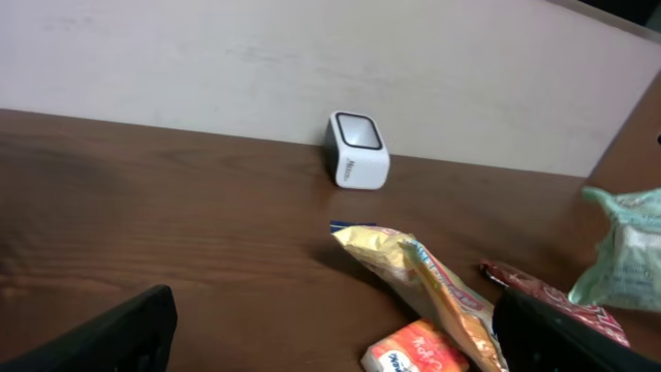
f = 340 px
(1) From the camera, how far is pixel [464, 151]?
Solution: Roughly 75.9 centimeters from the viewpoint.
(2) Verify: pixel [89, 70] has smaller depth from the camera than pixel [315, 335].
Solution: No.
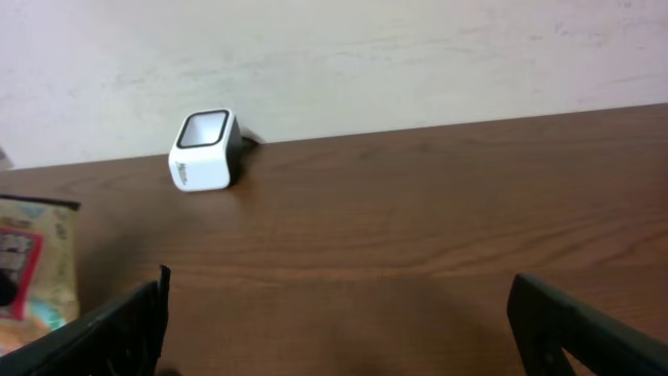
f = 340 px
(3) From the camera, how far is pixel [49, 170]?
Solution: Roughly 65.5 centimeters from the viewpoint.
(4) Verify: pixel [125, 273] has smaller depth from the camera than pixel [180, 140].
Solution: Yes.
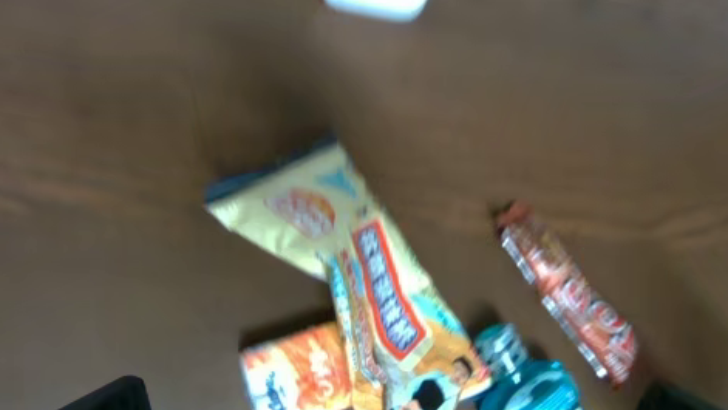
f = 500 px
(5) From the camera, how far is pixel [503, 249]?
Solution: Roughly 40.7 centimeters from the viewpoint.
